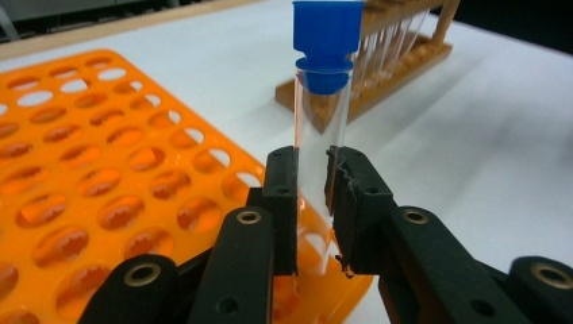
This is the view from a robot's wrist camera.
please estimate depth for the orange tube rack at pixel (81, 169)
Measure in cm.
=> 13.6 centimeters
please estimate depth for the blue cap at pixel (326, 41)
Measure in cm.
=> 5.8 centimeters
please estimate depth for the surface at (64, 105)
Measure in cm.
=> 16.8 centimeters
